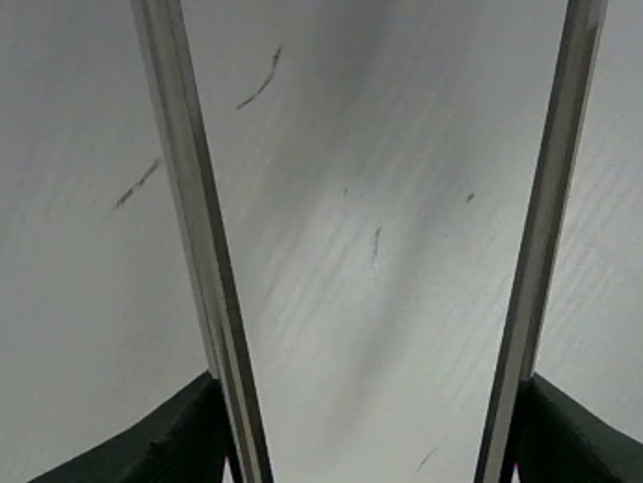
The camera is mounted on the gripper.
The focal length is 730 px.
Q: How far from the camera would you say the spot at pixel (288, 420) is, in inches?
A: ~9.1 inches
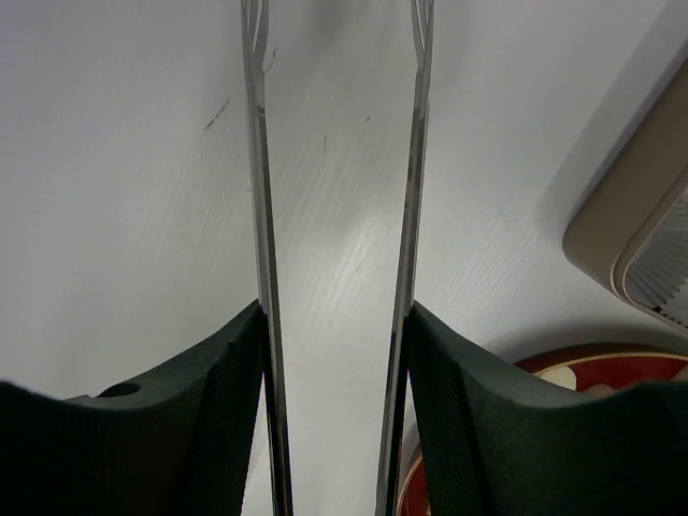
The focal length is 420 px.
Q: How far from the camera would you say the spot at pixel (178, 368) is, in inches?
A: ~3.5 inches
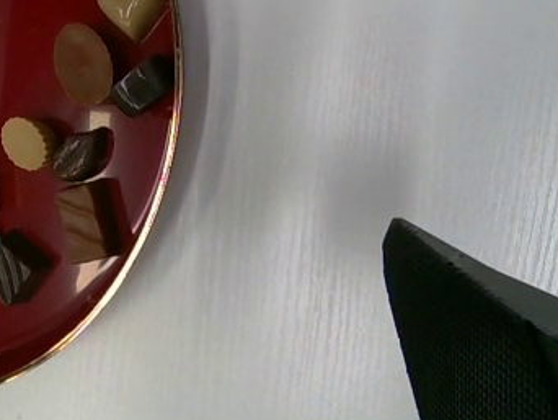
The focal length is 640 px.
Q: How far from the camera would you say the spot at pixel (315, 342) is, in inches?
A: ~10.7 inches
